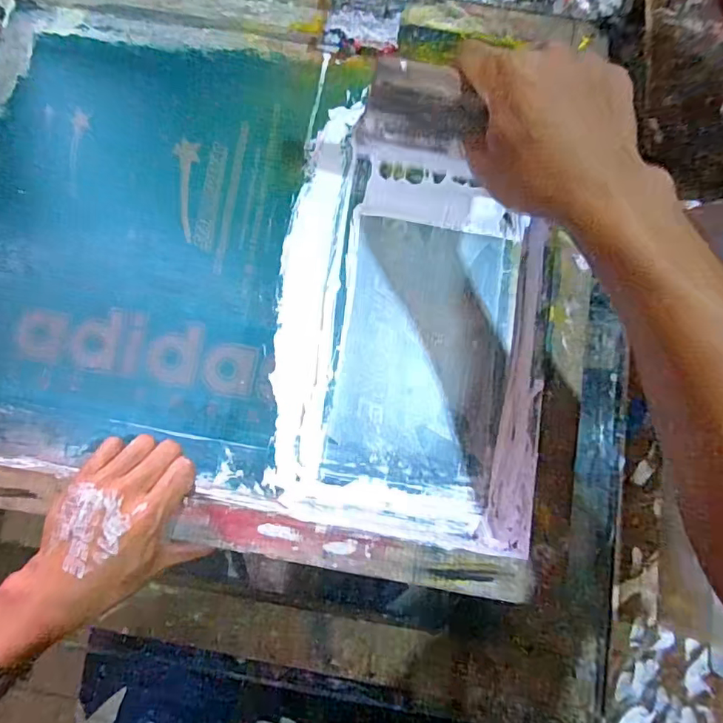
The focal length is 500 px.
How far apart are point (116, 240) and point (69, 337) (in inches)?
3.68

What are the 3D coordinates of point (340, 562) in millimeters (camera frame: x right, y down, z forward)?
(-18, 143, 365)

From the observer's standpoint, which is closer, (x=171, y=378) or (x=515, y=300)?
(x=171, y=378)

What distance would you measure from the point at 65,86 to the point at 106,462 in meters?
0.337

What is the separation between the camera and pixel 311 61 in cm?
43.7

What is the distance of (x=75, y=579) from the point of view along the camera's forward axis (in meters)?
0.297

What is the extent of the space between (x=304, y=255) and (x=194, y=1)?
0.768 feet

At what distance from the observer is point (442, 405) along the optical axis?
1.407ft

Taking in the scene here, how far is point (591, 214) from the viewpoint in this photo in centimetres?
28.0

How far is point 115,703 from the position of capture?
40.5 cm

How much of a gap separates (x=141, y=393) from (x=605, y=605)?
403 millimetres

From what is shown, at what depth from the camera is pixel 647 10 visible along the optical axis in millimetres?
481

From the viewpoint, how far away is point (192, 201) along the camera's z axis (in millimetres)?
417

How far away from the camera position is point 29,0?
40.0 centimetres

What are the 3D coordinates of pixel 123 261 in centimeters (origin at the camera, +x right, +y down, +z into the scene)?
(-20.9, -8.8, 41.0)

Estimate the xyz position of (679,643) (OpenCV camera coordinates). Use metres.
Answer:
(0.235, 0.213, 0.432)

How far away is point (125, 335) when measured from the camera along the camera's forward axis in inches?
15.88

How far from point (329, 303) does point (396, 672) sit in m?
0.294

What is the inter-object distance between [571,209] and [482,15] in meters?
0.238
